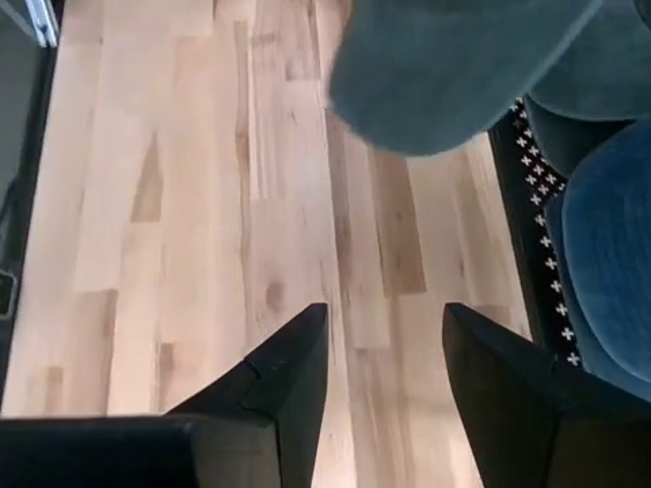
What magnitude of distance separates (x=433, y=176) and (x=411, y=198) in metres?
0.04

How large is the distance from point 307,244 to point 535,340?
24.8cm

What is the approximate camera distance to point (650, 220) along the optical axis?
211 mm

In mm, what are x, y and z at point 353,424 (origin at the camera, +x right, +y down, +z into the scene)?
(26, 167, 404)

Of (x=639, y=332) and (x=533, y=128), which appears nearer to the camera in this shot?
(x=639, y=332)

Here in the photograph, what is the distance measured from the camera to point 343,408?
40.9 cm

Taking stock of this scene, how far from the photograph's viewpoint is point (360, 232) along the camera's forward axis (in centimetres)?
46.7

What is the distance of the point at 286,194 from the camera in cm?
48.3

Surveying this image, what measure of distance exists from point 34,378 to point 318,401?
17.22 inches

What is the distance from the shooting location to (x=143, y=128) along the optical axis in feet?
1.68

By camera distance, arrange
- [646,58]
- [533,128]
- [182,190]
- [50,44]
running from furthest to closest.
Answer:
[50,44], [182,190], [533,128], [646,58]

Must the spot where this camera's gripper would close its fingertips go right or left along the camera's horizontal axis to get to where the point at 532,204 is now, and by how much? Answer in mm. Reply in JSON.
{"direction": "right", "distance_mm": 132}

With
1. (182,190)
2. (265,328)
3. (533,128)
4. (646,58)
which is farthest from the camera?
(182,190)

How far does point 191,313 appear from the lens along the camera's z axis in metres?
0.44

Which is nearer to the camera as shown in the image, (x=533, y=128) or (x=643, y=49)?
(x=643, y=49)

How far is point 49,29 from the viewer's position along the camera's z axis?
0.55m

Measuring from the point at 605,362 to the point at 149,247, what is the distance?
1.352ft

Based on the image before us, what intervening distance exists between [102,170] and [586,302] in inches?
18.96

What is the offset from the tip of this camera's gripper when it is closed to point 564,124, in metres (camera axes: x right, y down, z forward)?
(0.143, -0.099, 0.176)

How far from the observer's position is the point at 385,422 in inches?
15.90

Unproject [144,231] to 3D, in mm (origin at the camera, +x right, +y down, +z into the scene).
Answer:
(-188, -14, 470)

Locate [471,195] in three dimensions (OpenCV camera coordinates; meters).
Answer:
(0.162, -0.053, 0.480)

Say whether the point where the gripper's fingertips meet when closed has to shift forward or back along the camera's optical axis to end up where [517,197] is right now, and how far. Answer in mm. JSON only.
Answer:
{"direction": "forward", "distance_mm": 203}

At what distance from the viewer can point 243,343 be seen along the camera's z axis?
1.410 feet

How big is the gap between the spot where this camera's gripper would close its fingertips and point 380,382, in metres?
0.33

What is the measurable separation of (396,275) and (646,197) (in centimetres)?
26.0
